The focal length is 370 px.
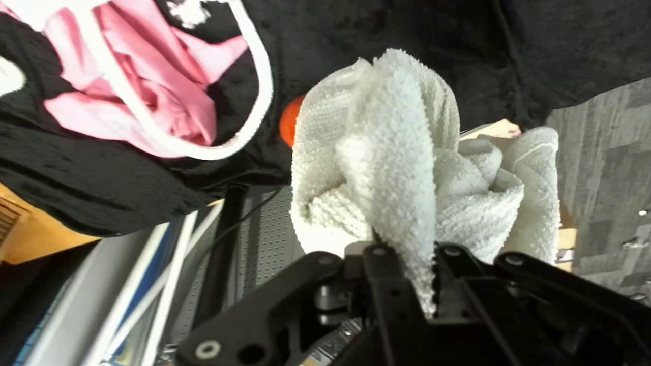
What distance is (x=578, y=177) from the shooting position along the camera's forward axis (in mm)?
1837

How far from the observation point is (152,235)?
1.182 m

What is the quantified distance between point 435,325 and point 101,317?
1538 mm

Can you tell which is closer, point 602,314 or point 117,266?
point 602,314

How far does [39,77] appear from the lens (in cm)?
41.5

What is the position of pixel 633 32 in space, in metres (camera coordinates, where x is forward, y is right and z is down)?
(0.359, 0.295, -0.148)

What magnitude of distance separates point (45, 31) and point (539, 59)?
1.529 feet

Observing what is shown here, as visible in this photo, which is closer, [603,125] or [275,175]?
[275,175]

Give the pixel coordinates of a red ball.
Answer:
(288, 122)

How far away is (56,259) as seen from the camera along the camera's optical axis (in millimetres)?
957

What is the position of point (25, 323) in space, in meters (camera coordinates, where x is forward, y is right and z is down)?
(0.869, -0.703, 0.321)

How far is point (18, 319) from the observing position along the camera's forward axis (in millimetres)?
858

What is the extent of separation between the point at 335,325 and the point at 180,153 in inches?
14.38

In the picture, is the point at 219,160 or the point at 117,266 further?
the point at 117,266

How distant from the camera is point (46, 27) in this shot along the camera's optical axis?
1.043 ft

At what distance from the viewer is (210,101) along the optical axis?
401 millimetres

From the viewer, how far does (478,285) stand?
101mm

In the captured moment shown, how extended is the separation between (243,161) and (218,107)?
89 millimetres
